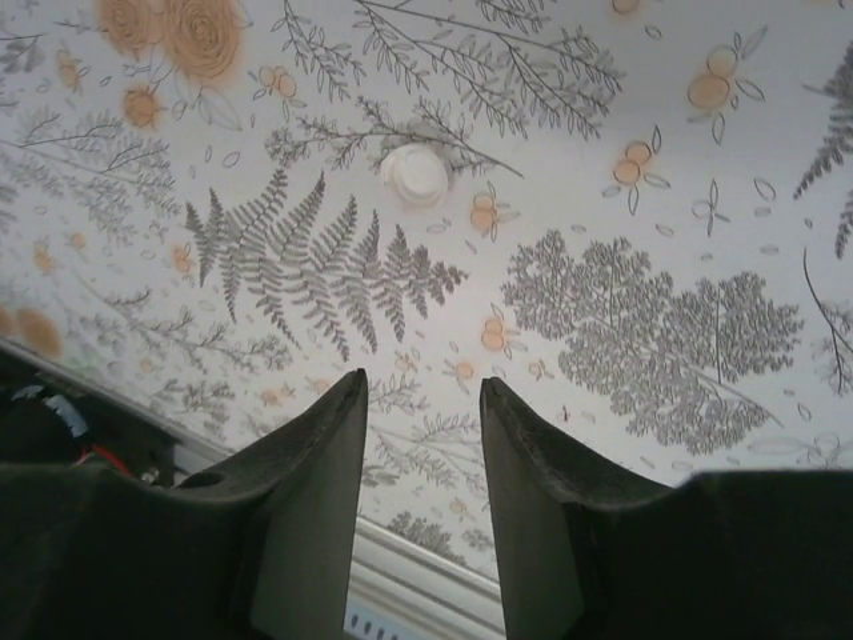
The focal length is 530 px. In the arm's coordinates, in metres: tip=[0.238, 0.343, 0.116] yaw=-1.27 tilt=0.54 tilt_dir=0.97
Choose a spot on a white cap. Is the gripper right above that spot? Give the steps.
White cap: at (413, 170)
Where the gripper would land: (506, 267)
Offset right in the picture ≈ -0.043 m
Offset up in the picture ≈ 0.041 m
Picture right, in the arm's axes = (cos(yaw), sin(yaw)) = (cos(-1.27), sin(-1.27)) = (0.296, -0.955)
Picture up, in the arm's axes = (-sin(yaw), cos(yaw)) = (0.955, 0.296)
Move = offset right × picture right + offset up × picture up = -0.043 × (0.296, -0.955) + 0.041 × (0.955, 0.296) = (0.026, 0.053) m
Goal = tip + move = (0.238, 0.343) + (0.026, 0.053) = (0.264, 0.396) m
Distance to move = √(0.026² + 0.053²) = 0.059 m
Lined up (within 0.02 m)? 0.059 ≥ 0.02, so no
